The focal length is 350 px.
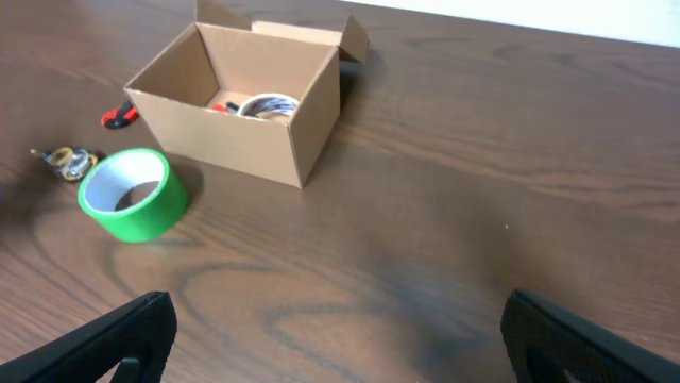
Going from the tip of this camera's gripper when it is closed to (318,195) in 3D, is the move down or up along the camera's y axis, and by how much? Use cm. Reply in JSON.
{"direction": "up", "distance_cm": 2.9}

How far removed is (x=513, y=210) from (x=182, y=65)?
41.8 cm

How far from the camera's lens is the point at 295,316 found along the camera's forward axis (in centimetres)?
30.7

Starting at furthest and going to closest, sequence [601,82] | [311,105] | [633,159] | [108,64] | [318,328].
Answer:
[108,64] > [601,82] > [633,159] > [311,105] > [318,328]

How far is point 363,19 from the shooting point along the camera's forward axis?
23.86 inches

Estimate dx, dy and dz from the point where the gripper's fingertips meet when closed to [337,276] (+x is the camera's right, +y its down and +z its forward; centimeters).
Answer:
(0.1, 4.7, 23.4)

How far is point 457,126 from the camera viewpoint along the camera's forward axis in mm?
441

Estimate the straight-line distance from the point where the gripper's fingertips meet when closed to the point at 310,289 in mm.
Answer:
235

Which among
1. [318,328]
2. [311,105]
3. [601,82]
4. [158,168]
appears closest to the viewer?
[318,328]

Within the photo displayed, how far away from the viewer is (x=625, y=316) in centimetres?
29.7

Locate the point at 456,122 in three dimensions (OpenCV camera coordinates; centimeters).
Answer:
(15.5, -8.7, 44.5)

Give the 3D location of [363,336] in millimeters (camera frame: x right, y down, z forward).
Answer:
(23, 126, 295)

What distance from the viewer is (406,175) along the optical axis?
39.7cm

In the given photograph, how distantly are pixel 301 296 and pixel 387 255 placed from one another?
0.299 feet

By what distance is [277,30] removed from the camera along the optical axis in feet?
1.733

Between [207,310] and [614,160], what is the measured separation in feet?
1.556

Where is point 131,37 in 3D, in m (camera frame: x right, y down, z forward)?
(-0.360, -0.266, 0.599)

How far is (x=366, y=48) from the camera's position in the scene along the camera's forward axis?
481 mm

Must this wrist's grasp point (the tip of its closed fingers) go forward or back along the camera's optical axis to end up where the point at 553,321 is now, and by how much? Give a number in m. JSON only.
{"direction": "back", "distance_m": 0.022}

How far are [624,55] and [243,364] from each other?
66.3 centimetres

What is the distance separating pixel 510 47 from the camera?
541 mm

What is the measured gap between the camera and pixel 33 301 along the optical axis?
32.3 cm

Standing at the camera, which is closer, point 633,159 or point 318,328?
point 318,328

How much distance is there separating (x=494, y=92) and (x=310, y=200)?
305 mm

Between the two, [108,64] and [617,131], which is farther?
[108,64]

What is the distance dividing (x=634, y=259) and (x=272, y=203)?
0.364 metres

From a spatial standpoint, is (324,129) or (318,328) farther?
(324,129)
